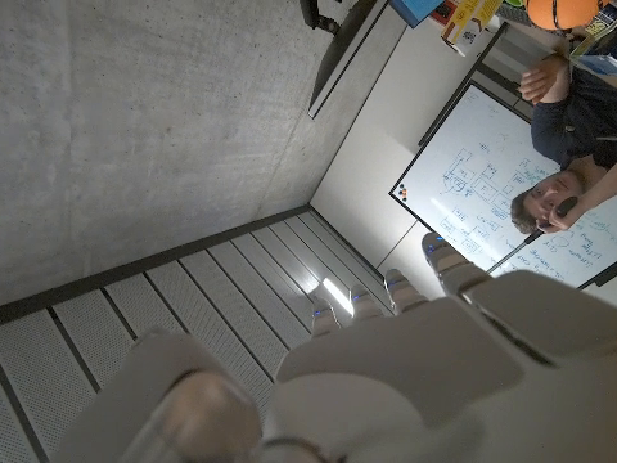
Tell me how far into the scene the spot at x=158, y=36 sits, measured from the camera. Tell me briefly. Approximately 96.7 centimetres.
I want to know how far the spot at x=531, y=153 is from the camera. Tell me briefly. I'd say 159.3 centimetres.
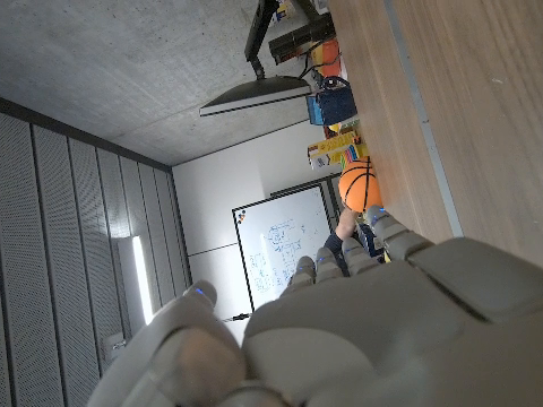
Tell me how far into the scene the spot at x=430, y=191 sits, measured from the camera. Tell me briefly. Approximately 28.0 centimetres.
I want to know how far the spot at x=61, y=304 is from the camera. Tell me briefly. I'd say 132.1 centimetres.
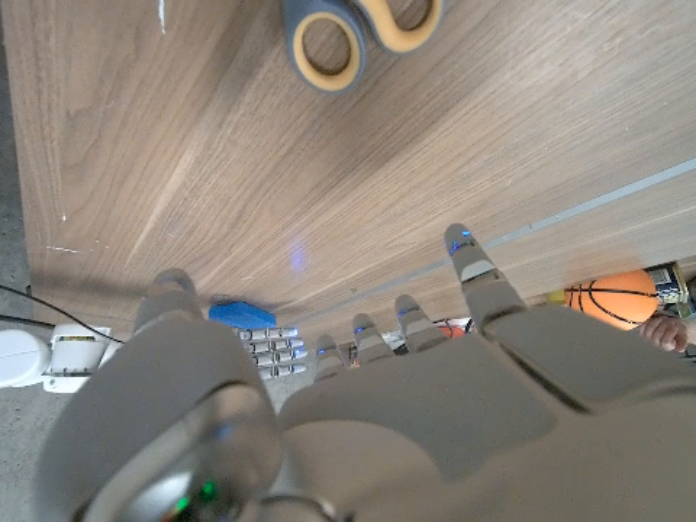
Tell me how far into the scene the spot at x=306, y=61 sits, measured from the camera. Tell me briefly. Approximately 19.3 centimetres.
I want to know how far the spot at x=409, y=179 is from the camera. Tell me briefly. I'd say 30.5 centimetres.
